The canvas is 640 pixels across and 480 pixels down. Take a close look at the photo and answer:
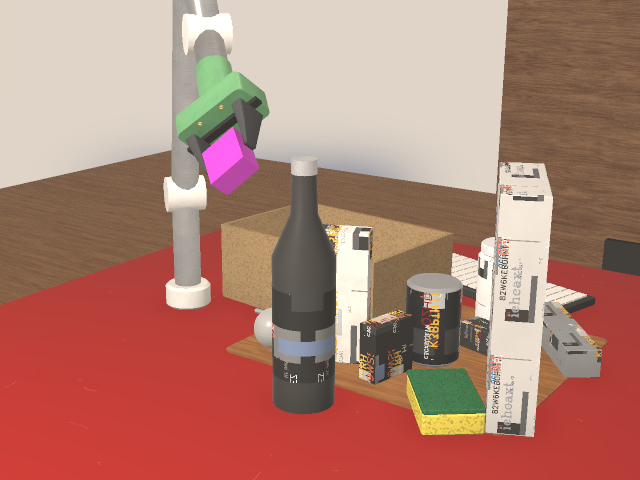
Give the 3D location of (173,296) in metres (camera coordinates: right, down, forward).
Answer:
(-0.225, 0.087, 1.435)

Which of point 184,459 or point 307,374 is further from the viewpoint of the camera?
point 307,374

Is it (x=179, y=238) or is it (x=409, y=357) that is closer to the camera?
(x=409, y=357)

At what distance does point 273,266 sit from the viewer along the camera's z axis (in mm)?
1083

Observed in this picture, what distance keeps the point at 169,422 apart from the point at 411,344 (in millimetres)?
331

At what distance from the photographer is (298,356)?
109.0 cm

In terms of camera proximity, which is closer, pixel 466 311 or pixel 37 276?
pixel 466 311

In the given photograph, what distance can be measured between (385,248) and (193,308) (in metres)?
0.322

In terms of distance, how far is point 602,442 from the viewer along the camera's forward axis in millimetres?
1051

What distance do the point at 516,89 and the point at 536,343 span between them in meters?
3.216

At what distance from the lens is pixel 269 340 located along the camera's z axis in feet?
4.163

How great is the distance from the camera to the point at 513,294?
101.5cm

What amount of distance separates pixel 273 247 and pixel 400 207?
439.0cm

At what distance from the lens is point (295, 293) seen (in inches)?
42.07

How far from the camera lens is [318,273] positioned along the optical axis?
3.493ft

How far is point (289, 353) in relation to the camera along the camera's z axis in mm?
1092

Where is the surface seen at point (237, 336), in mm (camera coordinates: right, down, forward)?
(-118, 138, 1340)
